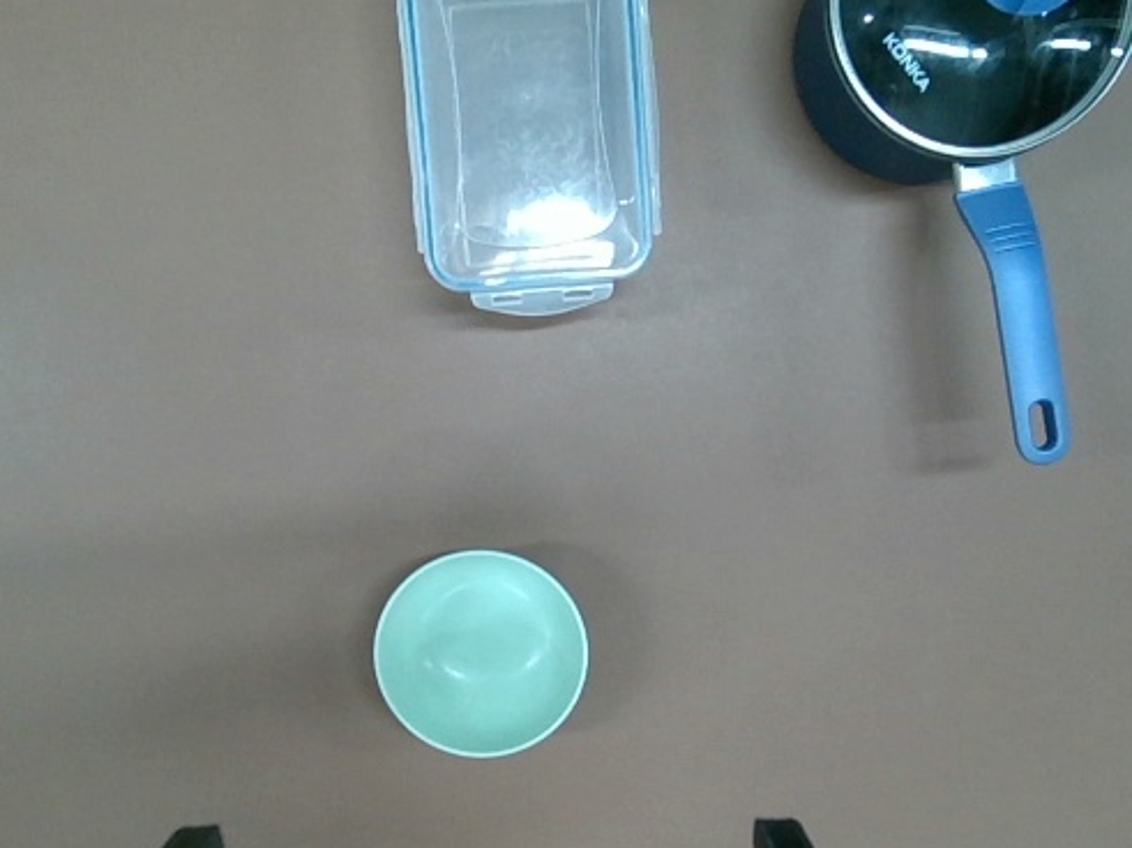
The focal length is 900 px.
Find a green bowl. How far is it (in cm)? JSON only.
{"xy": [480, 634], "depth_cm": 60.6}
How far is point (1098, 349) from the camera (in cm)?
59.1
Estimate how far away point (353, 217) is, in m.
0.57
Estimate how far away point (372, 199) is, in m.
0.57
